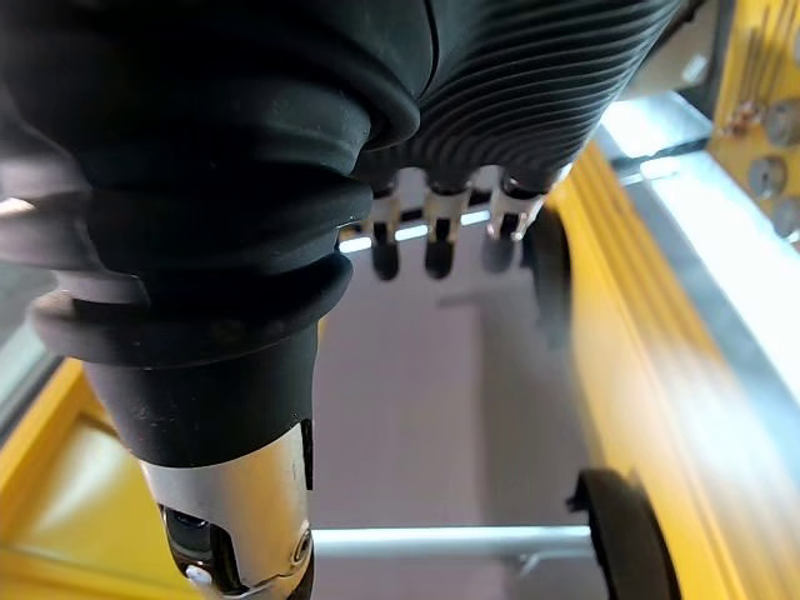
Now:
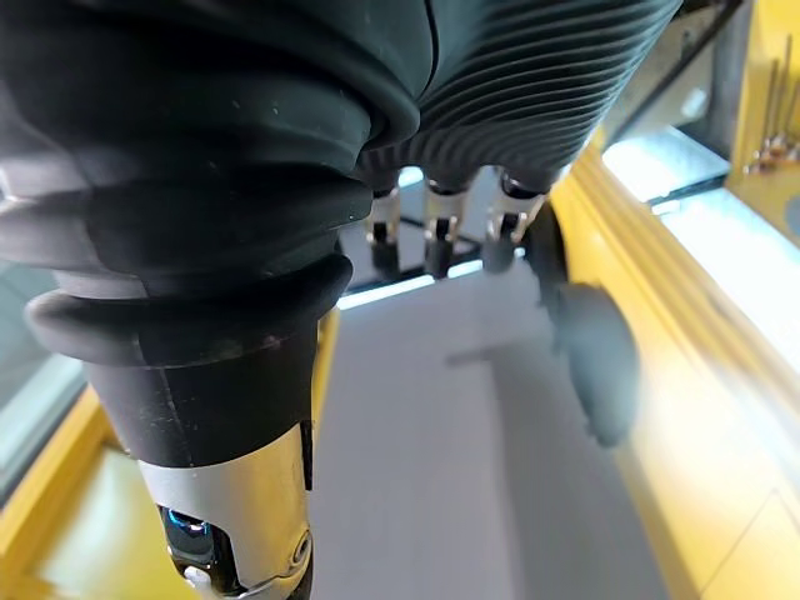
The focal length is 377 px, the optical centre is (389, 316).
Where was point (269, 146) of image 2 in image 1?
on the gripper
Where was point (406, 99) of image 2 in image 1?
on the gripper
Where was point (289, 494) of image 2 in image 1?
on the gripper
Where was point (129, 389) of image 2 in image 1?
on the gripper
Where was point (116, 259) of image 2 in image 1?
on the gripper
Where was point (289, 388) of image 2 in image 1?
on the gripper
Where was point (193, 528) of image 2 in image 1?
on the gripper
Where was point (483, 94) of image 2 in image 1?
on the gripper
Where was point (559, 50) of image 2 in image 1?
on the gripper
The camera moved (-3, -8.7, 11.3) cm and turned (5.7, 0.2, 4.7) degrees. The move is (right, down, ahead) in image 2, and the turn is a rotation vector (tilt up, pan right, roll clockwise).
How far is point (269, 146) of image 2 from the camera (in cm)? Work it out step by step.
Match in image 1: it moves with the camera, so can't triangulate
Depth ~ 5.4 cm
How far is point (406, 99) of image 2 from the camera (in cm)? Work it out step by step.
Match in image 1: it moves with the camera, so can't triangulate
Depth ~ 6.7 cm
